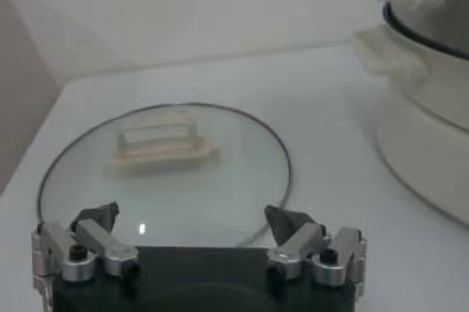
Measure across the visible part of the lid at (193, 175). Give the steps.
Actual size ≈ 28.1 cm
Opposite edges: (47, 172), (291, 177)
Size in the image = √((291 - 47)² + (177 - 172)²) = 244 px
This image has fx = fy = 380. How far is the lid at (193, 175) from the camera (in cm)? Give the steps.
Distance from the camera = focal length × actual size / size in the image = 380 × 28.1 / 244 = 43.8 cm
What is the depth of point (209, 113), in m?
0.51
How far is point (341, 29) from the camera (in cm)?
62.8
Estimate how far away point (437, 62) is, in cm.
27.2
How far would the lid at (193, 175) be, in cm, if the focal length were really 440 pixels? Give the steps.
Distance from the camera = focal length × actual size / size in the image = 440 × 28.1 / 244 = 50.7 cm
